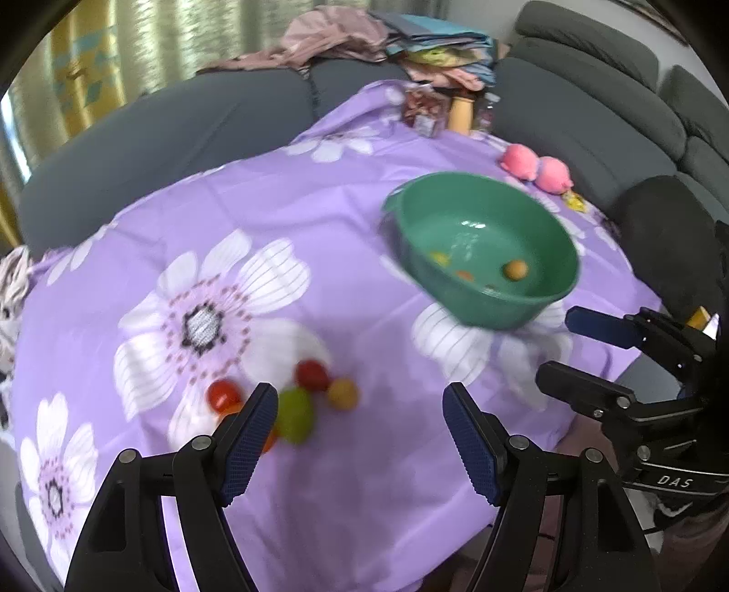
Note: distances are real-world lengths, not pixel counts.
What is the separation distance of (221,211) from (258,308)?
0.201 m

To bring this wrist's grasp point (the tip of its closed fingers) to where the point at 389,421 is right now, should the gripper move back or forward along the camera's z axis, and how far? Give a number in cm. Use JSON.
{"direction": "forward", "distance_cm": 7.6}

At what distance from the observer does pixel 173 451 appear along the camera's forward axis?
0.171 meters

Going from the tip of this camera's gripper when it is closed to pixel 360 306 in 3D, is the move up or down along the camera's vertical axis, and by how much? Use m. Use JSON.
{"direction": "up", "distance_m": 0.040}

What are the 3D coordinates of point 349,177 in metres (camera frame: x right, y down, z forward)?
(-0.023, -0.211, 0.406)

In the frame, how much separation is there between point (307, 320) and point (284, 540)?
18.8 centimetres

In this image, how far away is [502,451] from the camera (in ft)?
0.226

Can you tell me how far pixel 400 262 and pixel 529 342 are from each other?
0.153 m

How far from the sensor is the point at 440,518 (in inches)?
5.69

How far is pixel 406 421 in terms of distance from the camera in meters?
0.205

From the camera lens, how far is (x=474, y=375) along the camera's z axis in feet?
0.683

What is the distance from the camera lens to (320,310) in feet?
0.842

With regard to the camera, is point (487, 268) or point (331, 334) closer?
point (331, 334)

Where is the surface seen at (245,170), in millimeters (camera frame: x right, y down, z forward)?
(-212, -256, 428)

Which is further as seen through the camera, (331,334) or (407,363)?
(331,334)

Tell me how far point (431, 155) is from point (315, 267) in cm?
35.8

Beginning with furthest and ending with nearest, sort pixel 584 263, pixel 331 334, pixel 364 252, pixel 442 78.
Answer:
1. pixel 442 78
2. pixel 584 263
3. pixel 364 252
4. pixel 331 334

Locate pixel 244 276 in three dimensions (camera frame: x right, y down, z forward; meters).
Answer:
(-0.117, -0.036, 0.258)

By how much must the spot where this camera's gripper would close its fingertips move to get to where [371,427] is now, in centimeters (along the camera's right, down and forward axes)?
(0.6, 5.4, 7.4)

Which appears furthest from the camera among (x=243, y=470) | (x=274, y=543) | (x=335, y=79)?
(x=335, y=79)

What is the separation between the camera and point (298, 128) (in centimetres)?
52.1

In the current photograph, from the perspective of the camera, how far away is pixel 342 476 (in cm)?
18.2

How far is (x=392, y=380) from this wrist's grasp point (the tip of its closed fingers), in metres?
0.097

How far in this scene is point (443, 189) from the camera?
31.0cm

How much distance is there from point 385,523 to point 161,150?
0.662 m

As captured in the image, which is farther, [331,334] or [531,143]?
[531,143]

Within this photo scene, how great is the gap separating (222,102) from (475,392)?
2.116ft
